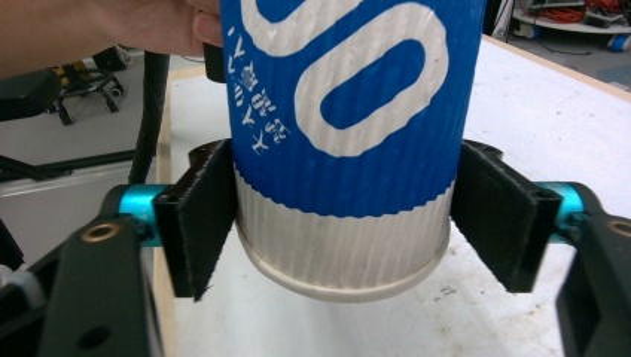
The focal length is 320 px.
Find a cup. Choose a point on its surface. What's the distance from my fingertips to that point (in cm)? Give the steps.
Where the fingertips would meet: pixel (341, 196), depth ≈ 11.2 cm
Cup: pixel (348, 70), depth ≈ 6.9 cm
Ahead = object depth - fingertip depth = 6.9 - 11.2 = -4.3 cm
Right of the fingertips ≈ -0.2 cm
Down from the fingertips ≈ -2.9 cm
Distance = √(ahead² + right² + down²) = √((-4.3)² + (-0.2)² + (-2.9)²) = 5.2 cm
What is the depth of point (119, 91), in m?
1.912
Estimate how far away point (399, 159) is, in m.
0.078
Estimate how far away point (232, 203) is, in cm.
10.5
